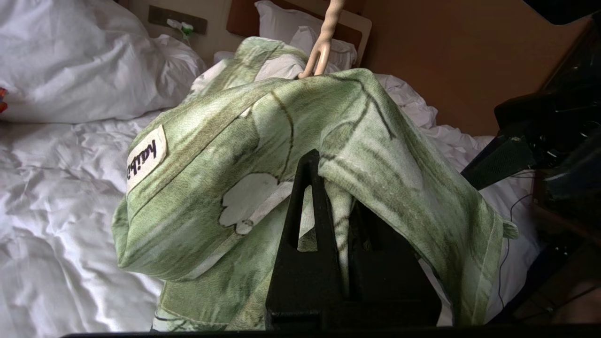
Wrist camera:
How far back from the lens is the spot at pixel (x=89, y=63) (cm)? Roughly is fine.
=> 73
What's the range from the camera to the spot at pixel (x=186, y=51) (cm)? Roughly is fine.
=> 120
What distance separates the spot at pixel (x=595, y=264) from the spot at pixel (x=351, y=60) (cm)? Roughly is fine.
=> 186
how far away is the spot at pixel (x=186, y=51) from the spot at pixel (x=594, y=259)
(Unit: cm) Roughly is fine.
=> 160
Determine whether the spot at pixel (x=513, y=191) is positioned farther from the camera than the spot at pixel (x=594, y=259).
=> yes
